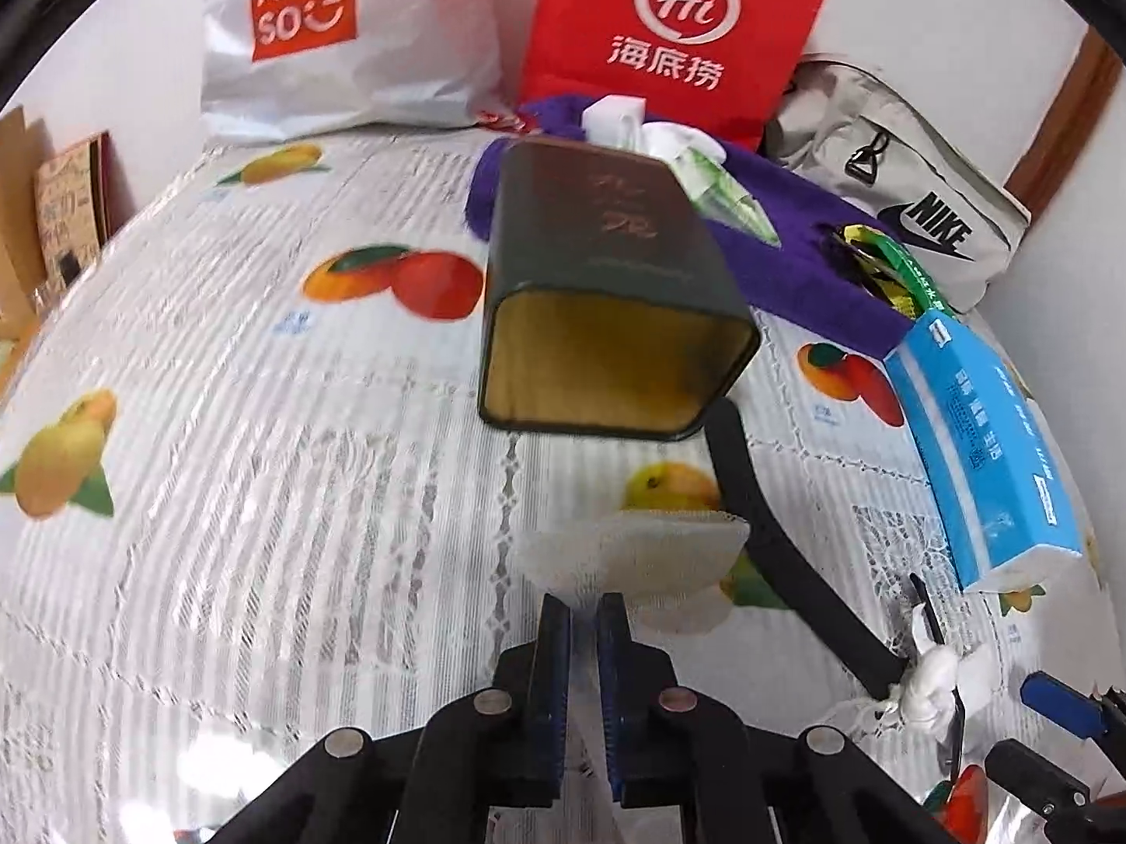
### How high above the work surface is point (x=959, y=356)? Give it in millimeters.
Its height is 55 mm.

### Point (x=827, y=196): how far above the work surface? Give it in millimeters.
It's 35 mm up.

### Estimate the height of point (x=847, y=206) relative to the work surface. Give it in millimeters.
Its height is 37 mm.

